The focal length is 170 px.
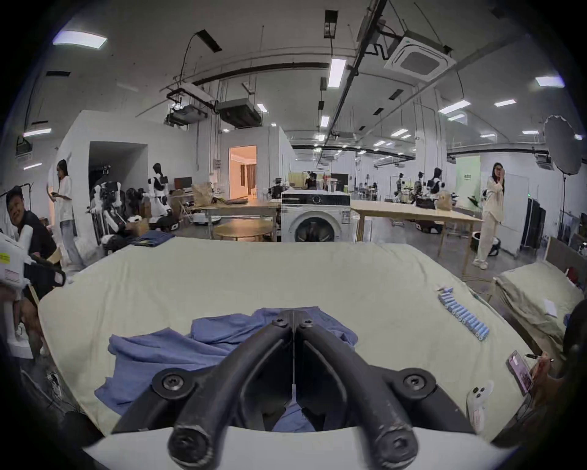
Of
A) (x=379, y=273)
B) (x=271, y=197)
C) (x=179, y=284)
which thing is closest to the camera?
(x=179, y=284)

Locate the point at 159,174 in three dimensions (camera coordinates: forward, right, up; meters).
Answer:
(2.893, -2.913, 1.317)

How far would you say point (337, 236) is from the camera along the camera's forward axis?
4.837ft

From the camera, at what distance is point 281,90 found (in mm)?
5749

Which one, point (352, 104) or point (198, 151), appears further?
point (352, 104)

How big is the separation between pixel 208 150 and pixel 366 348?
21.866ft

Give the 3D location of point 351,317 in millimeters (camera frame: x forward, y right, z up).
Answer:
(444, 166, -233)

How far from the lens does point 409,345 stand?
1.023ft

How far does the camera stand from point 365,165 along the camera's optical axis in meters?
7.043

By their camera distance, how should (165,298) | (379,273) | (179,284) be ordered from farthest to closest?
1. (379,273)
2. (179,284)
3. (165,298)

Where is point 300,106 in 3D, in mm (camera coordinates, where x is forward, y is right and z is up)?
(7107, 368, 6420)

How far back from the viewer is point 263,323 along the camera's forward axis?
0.408m

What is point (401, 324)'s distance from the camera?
39.0 centimetres

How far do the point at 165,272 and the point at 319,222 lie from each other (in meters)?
1.185

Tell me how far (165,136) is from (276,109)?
567.1 cm

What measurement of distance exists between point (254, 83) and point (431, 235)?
7.885 metres

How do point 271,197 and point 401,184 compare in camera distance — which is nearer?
point 271,197

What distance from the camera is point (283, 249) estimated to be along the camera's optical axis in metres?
0.953

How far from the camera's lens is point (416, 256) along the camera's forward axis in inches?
32.37

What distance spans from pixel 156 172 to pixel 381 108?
9.580 metres

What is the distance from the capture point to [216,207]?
155.2 centimetres

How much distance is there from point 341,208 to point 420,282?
0.914 meters

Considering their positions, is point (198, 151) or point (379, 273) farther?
point (198, 151)
